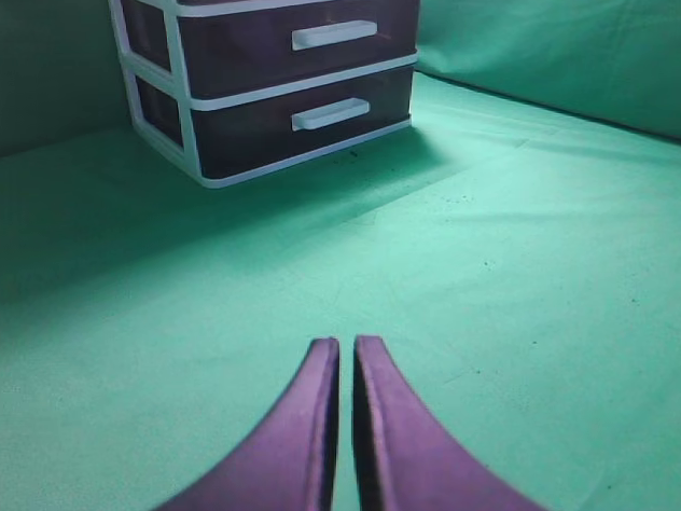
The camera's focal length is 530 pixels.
Q1. What's the distance from my viewpoint to the point at (325, 33)?
A1. 59.9 cm

Q2. What's the distance from my viewpoint to the point at (248, 266)?
A2. 49.4 cm

Q3. What's the distance from my viewpoint to the point at (358, 320)?
A3. 43.6 cm

Q4. What's the distance from my viewpoint to the point at (435, 123)?
A4. 79.3 cm

Q5. What's the distance from my viewpoint to the point at (73, 55)?
A5. 67.1 cm

Q6. What's the distance from my viewpoint to the point at (126, 370)?
A6. 38.8 cm

Q7. If I drew a straight line from the point at (435, 123) to the point at (325, 33), how long would it be?
A7. 25.7 cm

Q8. How much distance separates the camera from the point at (143, 120)?
A8. 72.0 cm

